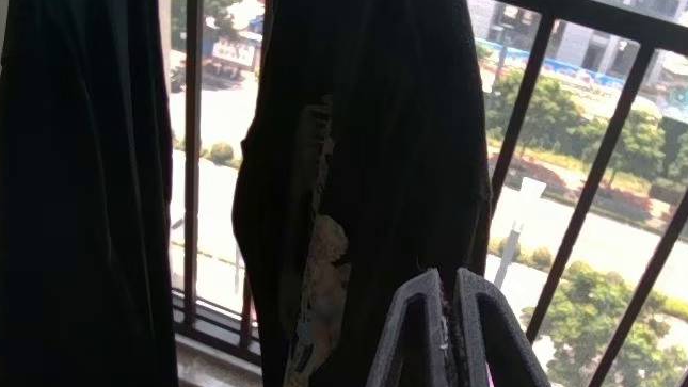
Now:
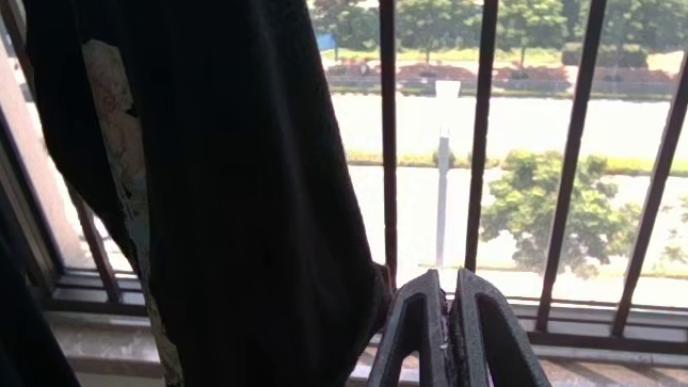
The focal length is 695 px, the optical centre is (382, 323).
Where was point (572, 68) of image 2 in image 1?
[658, 203]
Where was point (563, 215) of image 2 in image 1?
[619, 343]
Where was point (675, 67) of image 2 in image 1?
out of view
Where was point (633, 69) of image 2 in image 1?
out of view
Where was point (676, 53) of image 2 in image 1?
out of view
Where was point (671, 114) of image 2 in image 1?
out of view
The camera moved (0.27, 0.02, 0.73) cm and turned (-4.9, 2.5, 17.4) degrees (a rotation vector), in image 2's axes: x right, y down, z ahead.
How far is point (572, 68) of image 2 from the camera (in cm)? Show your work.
In image 1: (658, 203)
Lens distortion: small
Corrected for the turn = (658, 203) rotated by (4.9, -2.5, -17.4) degrees = (572, 70)
Disparity in y = 70 - 68 = 2 px, too small to triangulate
Depth ~ 92.3 cm
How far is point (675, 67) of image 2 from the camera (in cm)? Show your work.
In image 1: out of view, so can't triangulate
Depth ~ 90.5 cm
